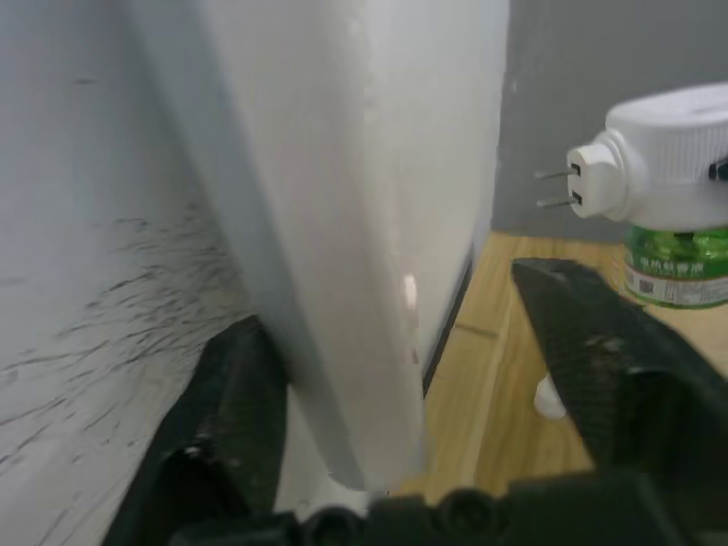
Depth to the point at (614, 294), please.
7.6 cm, roughly.

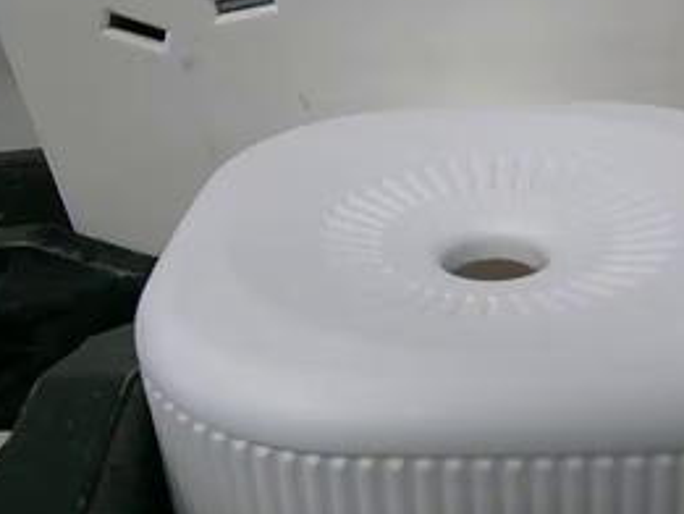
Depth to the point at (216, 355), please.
7.0 cm, roughly.

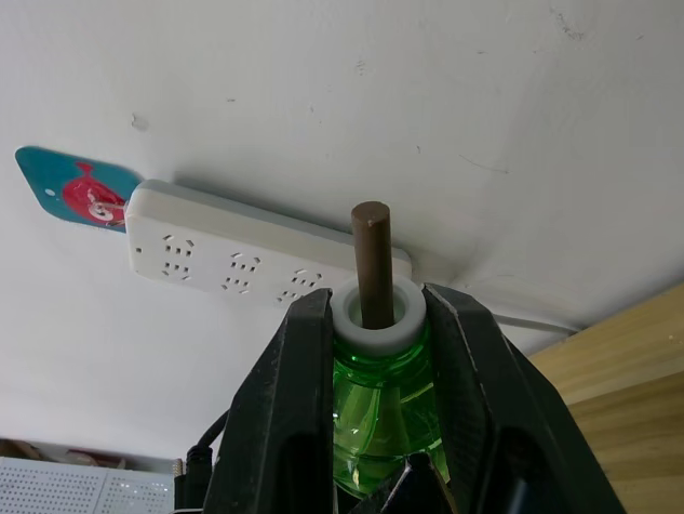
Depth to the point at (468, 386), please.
6.7 cm, roughly.

